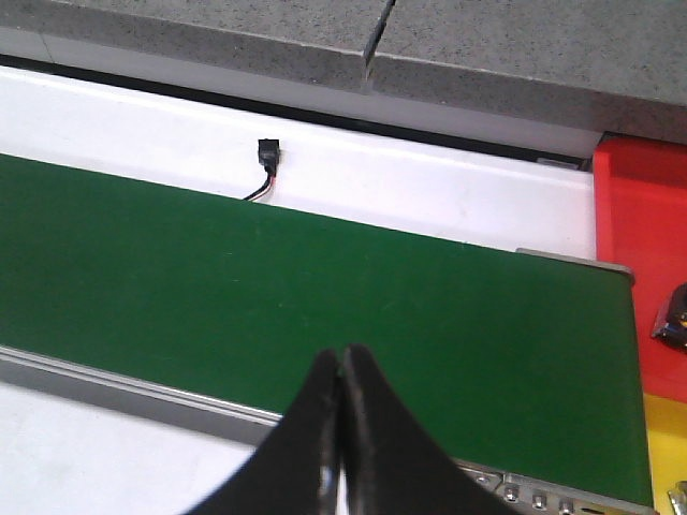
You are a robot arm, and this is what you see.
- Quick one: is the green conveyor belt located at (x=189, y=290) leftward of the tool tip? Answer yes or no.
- Yes
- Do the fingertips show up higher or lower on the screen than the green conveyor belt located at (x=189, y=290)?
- Lower
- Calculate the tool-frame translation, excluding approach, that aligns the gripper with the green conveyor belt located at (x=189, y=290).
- Left: 0.103m, down: 0.078m
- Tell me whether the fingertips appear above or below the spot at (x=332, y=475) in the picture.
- Above
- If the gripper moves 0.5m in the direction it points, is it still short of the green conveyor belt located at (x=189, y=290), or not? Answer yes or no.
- No
